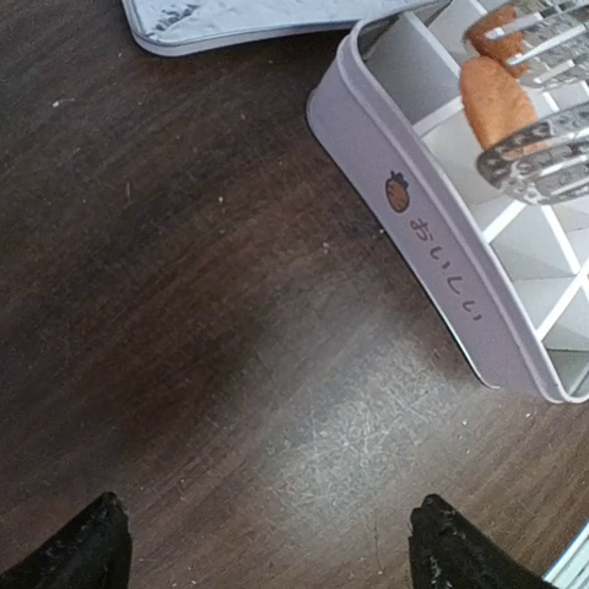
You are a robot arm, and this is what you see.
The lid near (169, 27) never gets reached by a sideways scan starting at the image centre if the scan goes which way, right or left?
right
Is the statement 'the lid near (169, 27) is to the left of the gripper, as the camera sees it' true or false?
true
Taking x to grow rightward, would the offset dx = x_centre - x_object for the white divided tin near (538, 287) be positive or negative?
negative
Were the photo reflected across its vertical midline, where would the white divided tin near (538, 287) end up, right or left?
left
